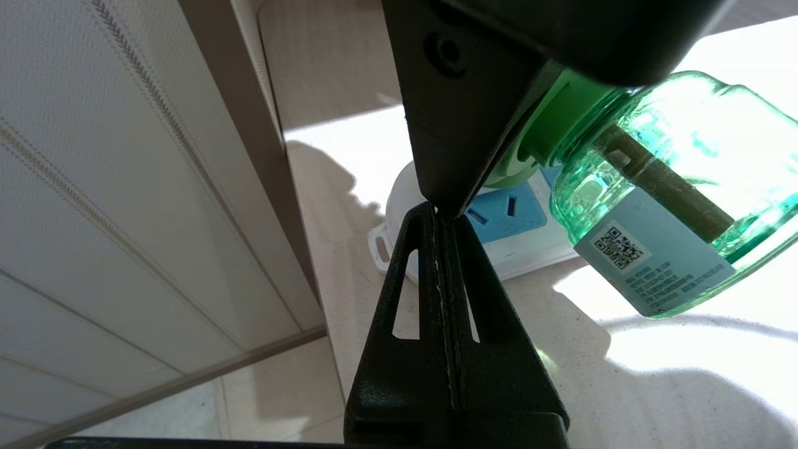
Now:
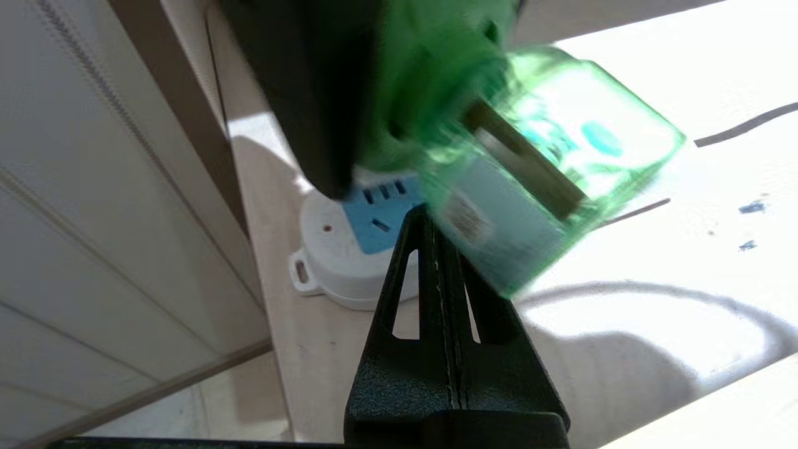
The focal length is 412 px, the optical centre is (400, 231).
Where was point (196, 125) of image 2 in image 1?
[253, 135]
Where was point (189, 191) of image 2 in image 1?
[225, 191]
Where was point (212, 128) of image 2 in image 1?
[270, 138]
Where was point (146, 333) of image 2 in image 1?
[174, 327]
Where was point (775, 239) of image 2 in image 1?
out of view
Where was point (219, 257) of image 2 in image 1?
[250, 256]
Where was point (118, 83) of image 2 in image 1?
[164, 82]
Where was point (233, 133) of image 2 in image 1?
[288, 139]
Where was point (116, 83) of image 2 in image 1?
[163, 81]
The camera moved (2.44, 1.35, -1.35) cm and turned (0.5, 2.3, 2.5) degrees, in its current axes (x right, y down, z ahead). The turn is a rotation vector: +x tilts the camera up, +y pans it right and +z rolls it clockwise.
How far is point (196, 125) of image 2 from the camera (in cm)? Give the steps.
Match in image 1: (253, 135)
Lens distortion: small
With the camera's turn undone = (253, 135) rotated by (-0.5, -2.3, -2.5) degrees = (230, 144)
Shift in x = 230 - 196 = 34 px
Pixels from centre = 230 - 400 = -170 px
Depth = (focal length * move right - pixels from centre * move ahead) / shift = (412 * 2.44 - (-170) * (-1.35)) / 34 = (1005.28 - 229.5) / 34 = 775.78 / 34 = 22.8 cm
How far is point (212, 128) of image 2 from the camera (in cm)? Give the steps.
Match in image 1: (270, 138)
Lens distortion: small
With the camera's turn undone = (270, 138) rotated by (-0.5, -2.3, -2.5) degrees = (248, 147)
Shift in x = 248 - 212 = 36 px
Pixels from centre = 248 - 400 = -152 px
Depth = (focal length * move right - pixels from centre * move ahead) / shift = (412 * 2.44 - (-152) * (-1.35)) / 36 = (1005.28 - 205.2) / 36 = 800.08 / 36 = 22.2 cm
